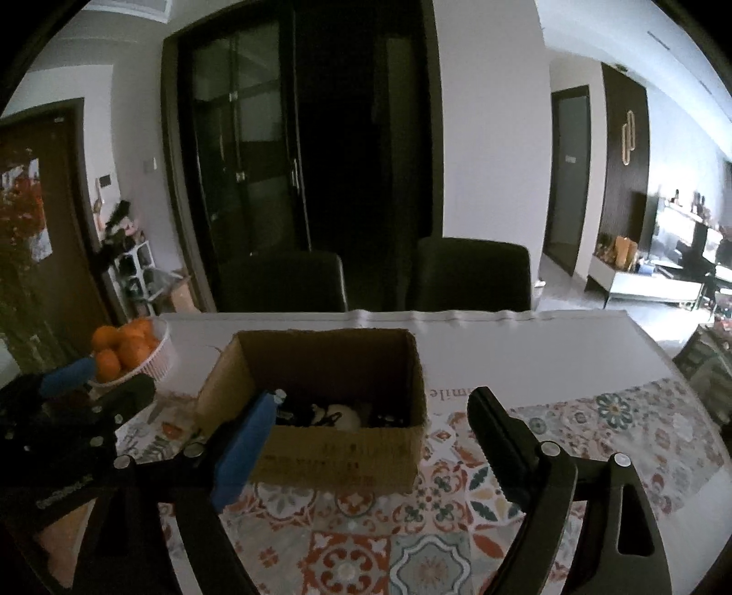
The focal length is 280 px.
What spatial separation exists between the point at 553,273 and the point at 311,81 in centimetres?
282.4

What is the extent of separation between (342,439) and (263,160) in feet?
5.092

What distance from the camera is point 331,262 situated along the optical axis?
704 mm

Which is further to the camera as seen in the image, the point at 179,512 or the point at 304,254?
the point at 304,254

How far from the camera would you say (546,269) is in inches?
104.60

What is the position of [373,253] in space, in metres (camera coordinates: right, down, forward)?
(0.019, -0.371, 1.662)

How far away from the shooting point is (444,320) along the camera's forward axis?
2.029 feet

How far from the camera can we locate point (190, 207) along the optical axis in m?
1.422

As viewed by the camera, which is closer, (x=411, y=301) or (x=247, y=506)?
(x=247, y=506)

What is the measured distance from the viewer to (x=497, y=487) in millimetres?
288

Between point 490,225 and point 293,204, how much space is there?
1064mm

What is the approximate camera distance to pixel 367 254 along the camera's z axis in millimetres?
1663

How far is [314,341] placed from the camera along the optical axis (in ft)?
1.149

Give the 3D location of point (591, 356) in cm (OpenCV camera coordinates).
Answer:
(47.8, 8.8, 46.9)

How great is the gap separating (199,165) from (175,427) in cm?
162.0

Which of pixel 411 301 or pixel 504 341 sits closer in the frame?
pixel 504 341

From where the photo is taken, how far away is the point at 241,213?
58.23 inches
